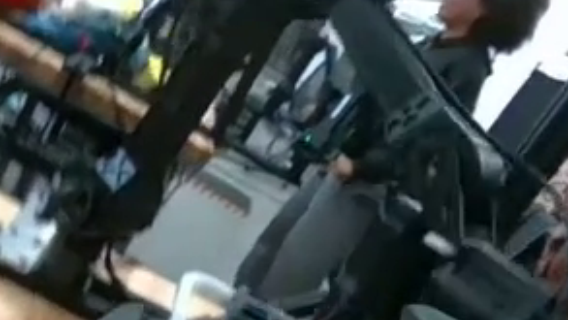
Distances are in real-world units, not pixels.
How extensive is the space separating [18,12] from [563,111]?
1573 mm

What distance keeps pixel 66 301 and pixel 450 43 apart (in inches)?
72.60

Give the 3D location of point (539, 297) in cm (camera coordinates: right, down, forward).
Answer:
(15.8, 8.6, 39.8)

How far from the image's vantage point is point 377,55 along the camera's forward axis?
1.632 feet

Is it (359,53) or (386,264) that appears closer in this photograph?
(386,264)

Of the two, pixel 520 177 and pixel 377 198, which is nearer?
pixel 377 198

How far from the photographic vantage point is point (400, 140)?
0.458m

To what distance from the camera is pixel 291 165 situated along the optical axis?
1.878 meters

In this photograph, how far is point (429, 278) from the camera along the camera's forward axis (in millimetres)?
430

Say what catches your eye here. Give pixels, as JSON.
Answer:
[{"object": "person", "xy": [483, 8]}]

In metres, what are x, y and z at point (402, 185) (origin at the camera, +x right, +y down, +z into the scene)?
(0.081, 0.019, 0.447)

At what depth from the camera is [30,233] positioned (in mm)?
706

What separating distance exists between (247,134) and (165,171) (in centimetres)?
163.2

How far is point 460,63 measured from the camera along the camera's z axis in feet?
7.154

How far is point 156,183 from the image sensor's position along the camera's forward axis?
64.4 cm

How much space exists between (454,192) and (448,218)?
1.7 centimetres

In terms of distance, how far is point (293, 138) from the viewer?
1.937 meters
